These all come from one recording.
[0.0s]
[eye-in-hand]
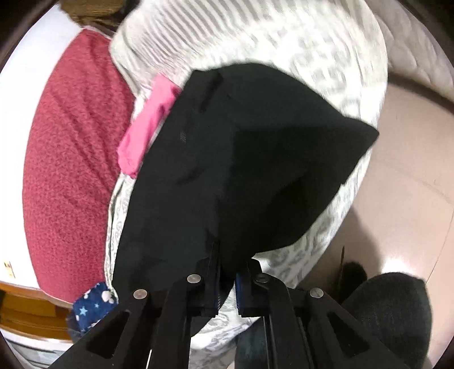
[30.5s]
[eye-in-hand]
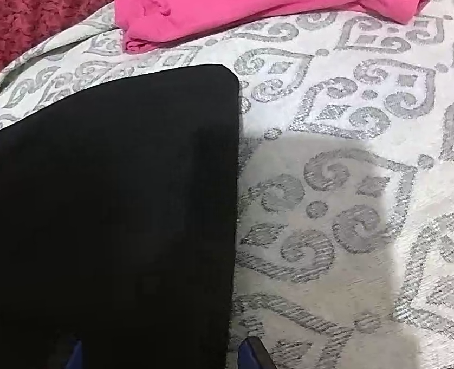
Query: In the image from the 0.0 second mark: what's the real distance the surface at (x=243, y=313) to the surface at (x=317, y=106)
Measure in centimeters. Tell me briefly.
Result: Just about 14.3 cm.
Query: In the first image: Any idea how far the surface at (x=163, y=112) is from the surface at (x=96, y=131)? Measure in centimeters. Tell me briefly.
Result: About 29.6 cm.
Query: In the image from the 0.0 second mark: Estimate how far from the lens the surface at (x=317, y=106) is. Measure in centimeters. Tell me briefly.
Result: It's roughly 11.0 cm from the lens.
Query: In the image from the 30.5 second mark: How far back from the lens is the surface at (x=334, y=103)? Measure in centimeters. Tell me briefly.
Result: The depth is 20.2 cm.
